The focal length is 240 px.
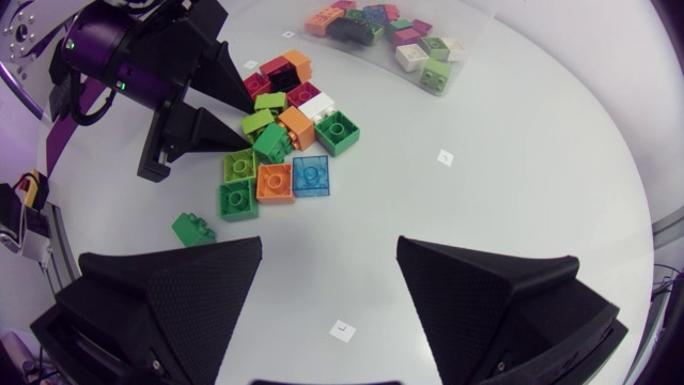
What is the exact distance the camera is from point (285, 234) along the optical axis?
0.693 feet

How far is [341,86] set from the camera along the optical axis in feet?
0.912

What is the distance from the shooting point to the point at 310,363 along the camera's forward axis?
16.5cm

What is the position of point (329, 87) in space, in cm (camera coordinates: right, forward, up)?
(-0.3, 27.8, 11.2)

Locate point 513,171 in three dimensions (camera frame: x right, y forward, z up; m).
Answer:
(0.211, 0.226, 0.010)

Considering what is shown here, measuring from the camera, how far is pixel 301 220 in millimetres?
216

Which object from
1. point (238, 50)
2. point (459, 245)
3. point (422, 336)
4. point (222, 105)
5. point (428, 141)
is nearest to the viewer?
point (422, 336)

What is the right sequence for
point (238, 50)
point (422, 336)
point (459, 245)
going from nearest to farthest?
point (422, 336) < point (459, 245) < point (238, 50)

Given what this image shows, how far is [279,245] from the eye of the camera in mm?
208

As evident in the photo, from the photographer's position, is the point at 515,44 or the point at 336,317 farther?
the point at 515,44

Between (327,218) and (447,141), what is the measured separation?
0.502 feet

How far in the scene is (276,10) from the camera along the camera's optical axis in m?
0.372

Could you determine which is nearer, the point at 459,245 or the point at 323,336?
the point at 323,336

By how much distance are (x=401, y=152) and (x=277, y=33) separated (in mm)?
279

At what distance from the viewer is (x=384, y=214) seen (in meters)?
0.215

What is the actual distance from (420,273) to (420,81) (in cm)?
25.0

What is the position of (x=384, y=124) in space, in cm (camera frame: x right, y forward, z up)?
(5.6, 25.4, 6.0)

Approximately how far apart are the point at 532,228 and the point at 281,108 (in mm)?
304

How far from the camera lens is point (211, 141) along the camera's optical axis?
0.586 feet

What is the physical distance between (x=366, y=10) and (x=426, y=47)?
0.078 meters

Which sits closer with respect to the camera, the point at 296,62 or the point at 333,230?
the point at 333,230

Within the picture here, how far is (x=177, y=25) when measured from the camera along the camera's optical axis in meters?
0.098

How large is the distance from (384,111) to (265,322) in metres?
0.245
